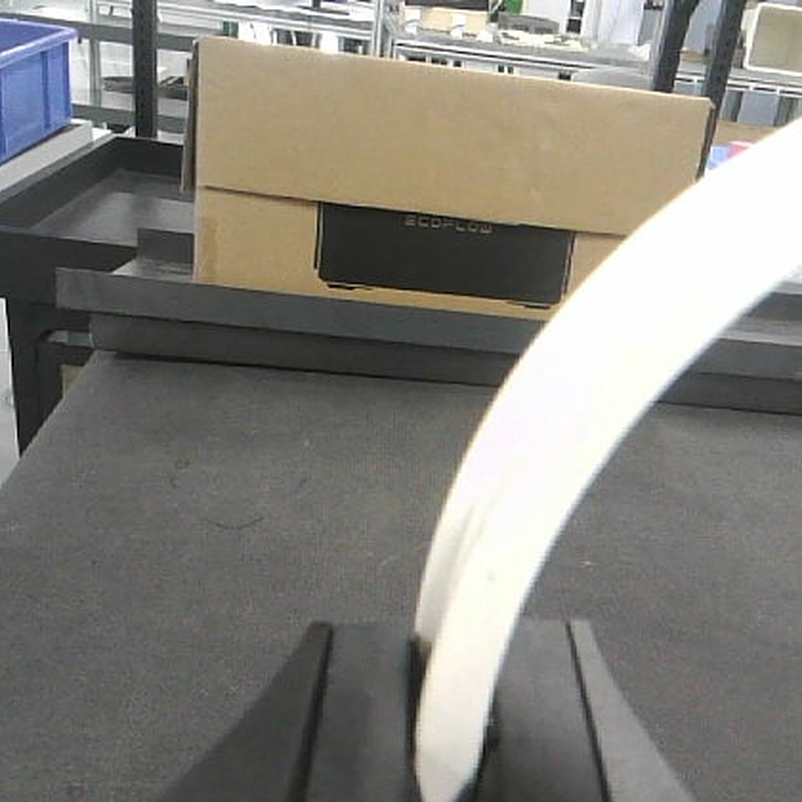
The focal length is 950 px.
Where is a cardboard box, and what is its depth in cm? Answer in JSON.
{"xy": [373, 180], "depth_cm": 88.1}
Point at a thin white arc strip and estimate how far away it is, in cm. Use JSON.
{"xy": [722, 247], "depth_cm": 8.4}
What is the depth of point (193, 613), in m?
0.585
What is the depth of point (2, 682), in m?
0.511
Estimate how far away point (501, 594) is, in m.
0.087
